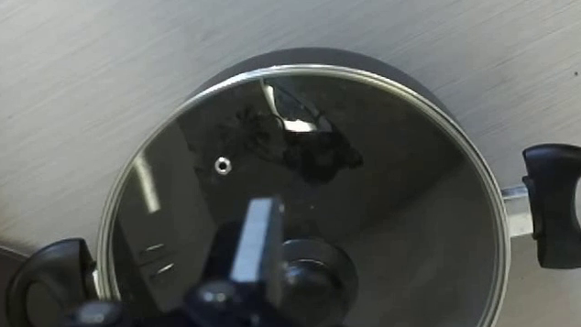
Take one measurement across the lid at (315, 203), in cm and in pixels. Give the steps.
Actual span ≈ 23.1 cm
Edges: (135, 156), (506, 254)
Span in pixels = √((506 - 135)² + (254 - 156)²) = 384 px
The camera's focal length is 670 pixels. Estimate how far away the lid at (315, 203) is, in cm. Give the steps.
Distance = focal length · actual span / span in pixels = 670 · 23.1 / 384 = 40.3 cm
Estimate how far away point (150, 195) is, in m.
0.402
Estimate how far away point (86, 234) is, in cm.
52.6
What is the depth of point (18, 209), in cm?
52.0
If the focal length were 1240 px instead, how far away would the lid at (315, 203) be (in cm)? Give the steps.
Distance = focal length · actual span / span in pixels = 1240 · 23.1 / 384 = 74.6 cm
